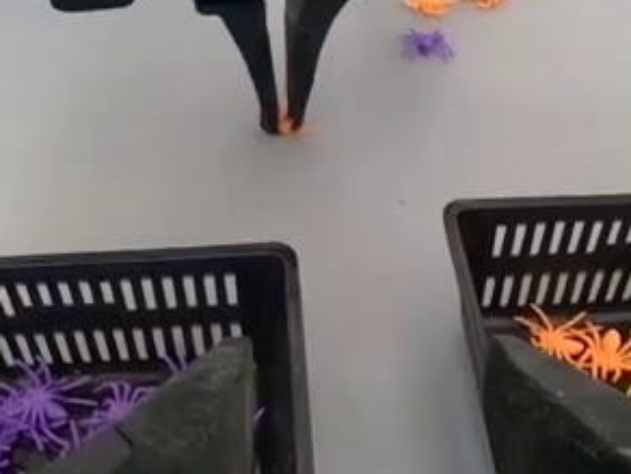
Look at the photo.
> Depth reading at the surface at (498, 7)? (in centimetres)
around 43.6 centimetres
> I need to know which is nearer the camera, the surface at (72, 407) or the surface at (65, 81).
the surface at (72, 407)
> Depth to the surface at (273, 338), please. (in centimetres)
around 24.4 centimetres
